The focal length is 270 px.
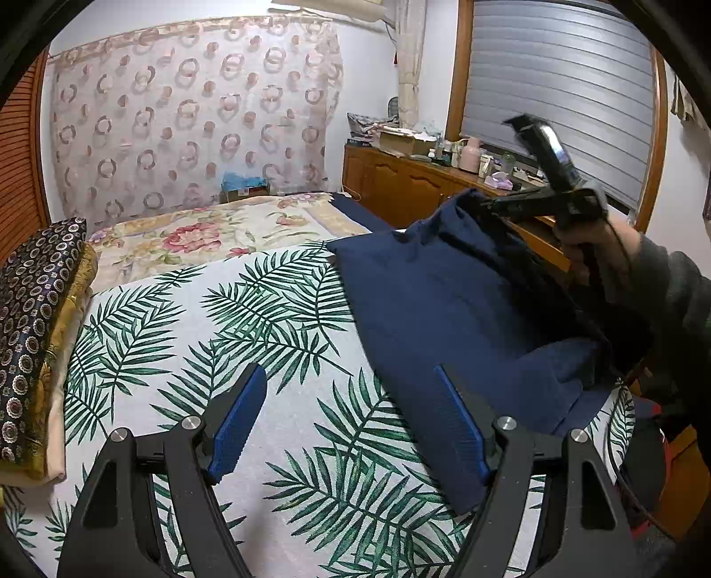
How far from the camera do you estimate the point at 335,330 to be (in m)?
0.26

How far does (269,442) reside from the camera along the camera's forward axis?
16.0 cm

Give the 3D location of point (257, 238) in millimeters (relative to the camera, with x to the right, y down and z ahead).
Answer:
(-346, -233, 996)

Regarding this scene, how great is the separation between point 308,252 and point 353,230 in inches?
32.07

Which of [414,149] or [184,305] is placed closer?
[184,305]

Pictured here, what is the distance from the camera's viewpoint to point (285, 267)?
1.091 ft

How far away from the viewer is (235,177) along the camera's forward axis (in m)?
1.75

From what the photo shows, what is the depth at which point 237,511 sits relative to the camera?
117 millimetres

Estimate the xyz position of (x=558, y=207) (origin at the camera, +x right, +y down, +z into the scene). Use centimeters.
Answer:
(23.1, -10.2, 22.6)

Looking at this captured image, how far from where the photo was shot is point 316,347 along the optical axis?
0.771 ft

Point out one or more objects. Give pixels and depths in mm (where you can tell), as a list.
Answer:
- palm-leaf printed bedspread (213, 337): 227 mm
- dark navy knitted garment (436, 303)

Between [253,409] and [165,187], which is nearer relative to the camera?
[253,409]

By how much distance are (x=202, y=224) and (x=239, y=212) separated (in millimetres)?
192

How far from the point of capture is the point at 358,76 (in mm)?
1747

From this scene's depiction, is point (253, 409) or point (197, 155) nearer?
point (253, 409)

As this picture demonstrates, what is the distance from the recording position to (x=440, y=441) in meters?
0.16

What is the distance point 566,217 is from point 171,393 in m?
0.41

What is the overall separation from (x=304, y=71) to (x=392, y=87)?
84.7cm
